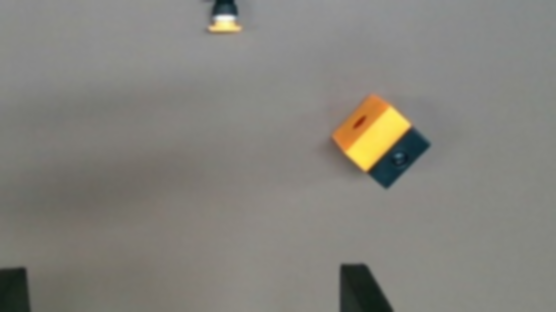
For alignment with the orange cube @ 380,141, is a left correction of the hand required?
no
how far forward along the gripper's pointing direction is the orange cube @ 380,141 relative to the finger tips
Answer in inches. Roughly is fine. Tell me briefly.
Roughly 16 inches.
